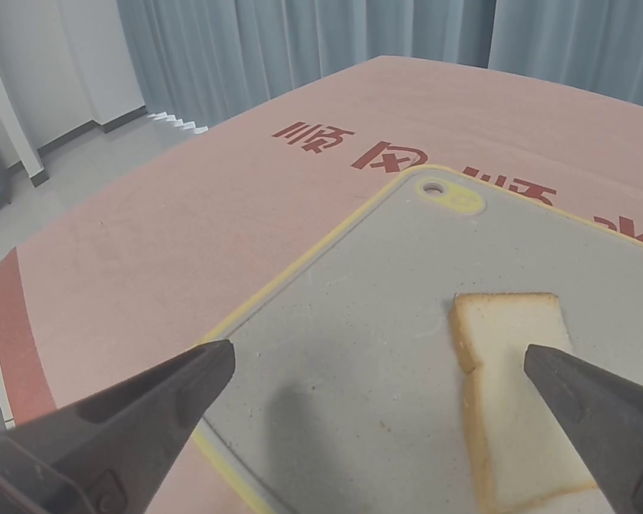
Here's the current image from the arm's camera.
- Tell me by how much pixel (166, 3) is farther from the camera than pixel (331, 479). No need to be exact.
- about 1.45 m
- Give me the range from the camera to pixel (517, 88). No need to be exact.
- about 0.30 m
- How far is pixel (337, 57) from me, looking through this camera? No need to be exact.
- about 1.10 m
